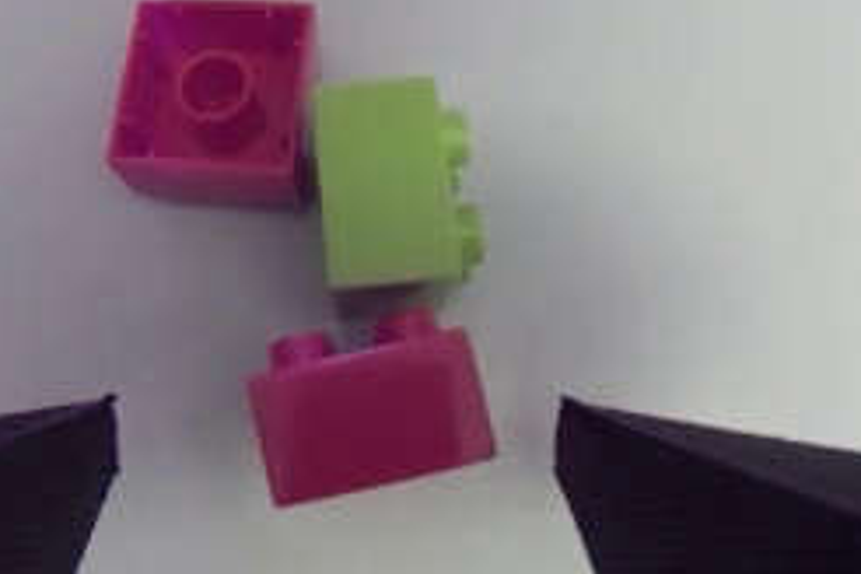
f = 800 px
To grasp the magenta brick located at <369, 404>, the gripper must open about 0.8in.
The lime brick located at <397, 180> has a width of 0.8in.
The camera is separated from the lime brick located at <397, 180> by 4.6in.
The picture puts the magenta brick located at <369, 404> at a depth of 4.3in.
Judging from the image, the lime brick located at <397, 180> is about 1.2in long.
